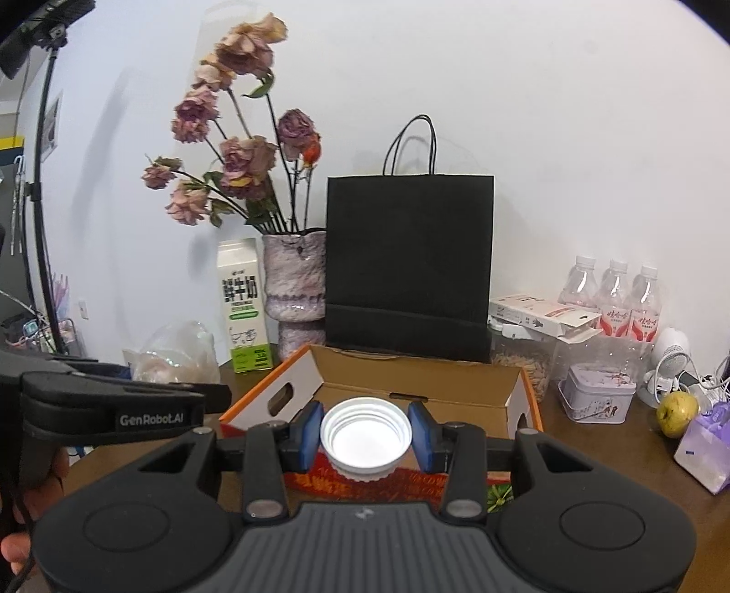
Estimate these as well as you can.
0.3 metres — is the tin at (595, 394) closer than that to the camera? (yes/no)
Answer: No
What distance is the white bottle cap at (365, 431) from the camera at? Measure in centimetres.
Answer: 13.1 centimetres
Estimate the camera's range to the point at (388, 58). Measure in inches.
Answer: 18.2 inches
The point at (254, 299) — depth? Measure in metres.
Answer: 0.559 metres
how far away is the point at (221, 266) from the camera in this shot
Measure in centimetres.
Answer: 52.6 centimetres
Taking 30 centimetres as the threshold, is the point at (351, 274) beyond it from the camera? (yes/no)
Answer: Yes
